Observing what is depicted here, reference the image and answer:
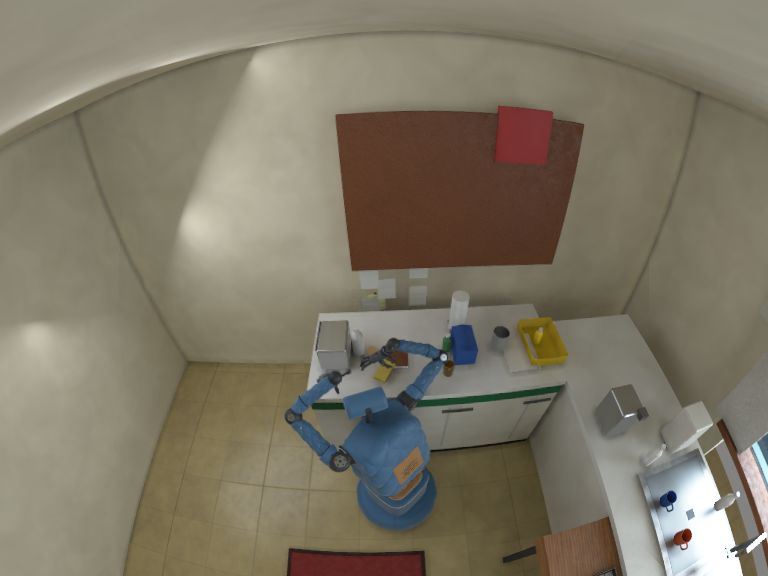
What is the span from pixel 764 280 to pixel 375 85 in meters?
2.722

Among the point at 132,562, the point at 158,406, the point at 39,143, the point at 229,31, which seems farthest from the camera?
the point at 158,406

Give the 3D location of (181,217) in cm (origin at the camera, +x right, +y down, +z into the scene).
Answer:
(-147.5, -51.4, 212.2)

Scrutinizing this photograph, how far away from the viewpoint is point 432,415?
6.669 ft

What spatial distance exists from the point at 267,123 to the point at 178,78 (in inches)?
26.60

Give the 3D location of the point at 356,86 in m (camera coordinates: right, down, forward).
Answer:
(-0.153, -1.122, 1.649)

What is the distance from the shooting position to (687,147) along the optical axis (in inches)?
67.32

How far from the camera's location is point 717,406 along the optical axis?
137.7 centimetres

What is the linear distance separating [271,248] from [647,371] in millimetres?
2831

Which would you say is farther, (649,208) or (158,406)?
(158,406)

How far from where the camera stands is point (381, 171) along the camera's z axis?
6.128 ft

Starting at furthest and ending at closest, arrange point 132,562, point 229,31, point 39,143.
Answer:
point 132,562
point 39,143
point 229,31

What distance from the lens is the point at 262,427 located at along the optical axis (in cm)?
262.9

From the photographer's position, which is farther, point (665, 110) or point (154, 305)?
point (154, 305)

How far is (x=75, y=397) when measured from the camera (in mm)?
1564

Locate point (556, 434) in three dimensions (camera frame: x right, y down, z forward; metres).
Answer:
(1.171, 0.994, 1.940)

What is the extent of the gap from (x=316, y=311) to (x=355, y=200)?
1.107 m

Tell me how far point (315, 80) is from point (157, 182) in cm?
132.0

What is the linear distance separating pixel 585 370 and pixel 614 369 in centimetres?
23.9

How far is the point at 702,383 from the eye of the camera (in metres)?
1.693

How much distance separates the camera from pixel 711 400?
1.569 meters

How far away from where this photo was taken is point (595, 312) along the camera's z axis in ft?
9.299

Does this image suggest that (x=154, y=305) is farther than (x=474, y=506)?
Yes
